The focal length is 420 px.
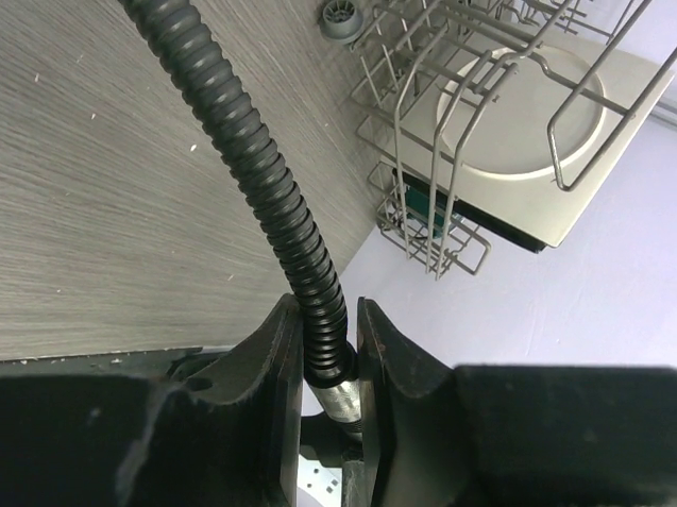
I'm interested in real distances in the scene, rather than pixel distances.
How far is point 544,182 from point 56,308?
413 mm

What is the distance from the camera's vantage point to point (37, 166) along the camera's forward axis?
22.1cm

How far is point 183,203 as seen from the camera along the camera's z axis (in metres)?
0.330

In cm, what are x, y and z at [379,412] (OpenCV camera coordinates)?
(0.8, 3.1, 8.2)

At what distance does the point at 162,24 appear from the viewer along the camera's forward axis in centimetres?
8.6

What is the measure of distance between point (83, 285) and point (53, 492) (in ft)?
1.015

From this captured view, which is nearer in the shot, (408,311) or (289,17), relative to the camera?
(289,17)

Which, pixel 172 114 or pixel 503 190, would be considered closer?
pixel 172 114

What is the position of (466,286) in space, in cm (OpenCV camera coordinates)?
(23.4, 6.1, 76.4)

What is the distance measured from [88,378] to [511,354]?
78.6 cm

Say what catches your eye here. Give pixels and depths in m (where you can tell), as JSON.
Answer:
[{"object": "hose", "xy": [244, 142], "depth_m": 0.099}, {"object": "rack", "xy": [418, 227]}]

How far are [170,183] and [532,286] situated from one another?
647 millimetres

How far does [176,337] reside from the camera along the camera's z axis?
1.435 ft

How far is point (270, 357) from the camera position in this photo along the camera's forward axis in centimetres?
9.0

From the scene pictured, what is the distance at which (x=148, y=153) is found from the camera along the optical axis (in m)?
0.275

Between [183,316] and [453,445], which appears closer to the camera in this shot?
[453,445]

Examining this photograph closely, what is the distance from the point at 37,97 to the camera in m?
0.202

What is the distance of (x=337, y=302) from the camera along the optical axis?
0.130 meters
